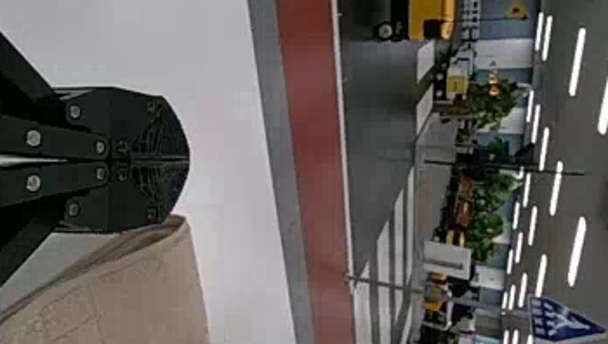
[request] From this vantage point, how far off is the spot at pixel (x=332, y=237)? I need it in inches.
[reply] Depth: 129 in.
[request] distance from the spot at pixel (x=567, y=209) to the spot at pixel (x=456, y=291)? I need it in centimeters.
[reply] Straight line: 298 cm.
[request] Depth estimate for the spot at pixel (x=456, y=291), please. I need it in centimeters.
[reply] Maybe 855 cm.
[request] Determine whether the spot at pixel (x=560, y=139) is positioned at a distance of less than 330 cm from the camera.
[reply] No
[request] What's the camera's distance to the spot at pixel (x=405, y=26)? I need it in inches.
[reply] It's about 151 in away.
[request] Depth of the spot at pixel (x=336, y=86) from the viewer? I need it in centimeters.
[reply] Looks like 305 cm.
